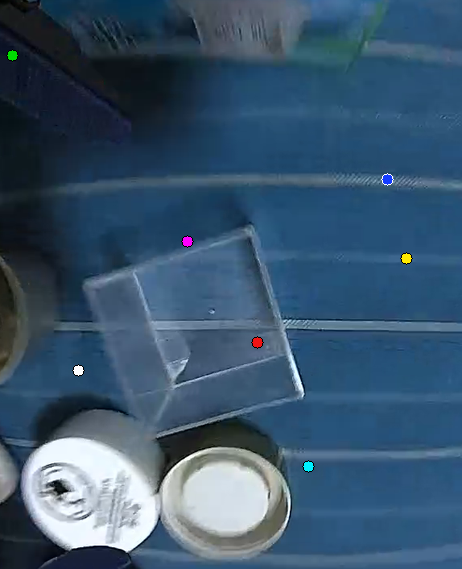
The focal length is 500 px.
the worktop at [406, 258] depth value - 20.8 cm.
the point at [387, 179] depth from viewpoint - 20.4 cm.
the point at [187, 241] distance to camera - 21.5 cm.
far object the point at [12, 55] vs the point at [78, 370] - The point at [78, 370].
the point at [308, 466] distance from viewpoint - 22.5 cm.
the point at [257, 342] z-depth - 21.9 cm.
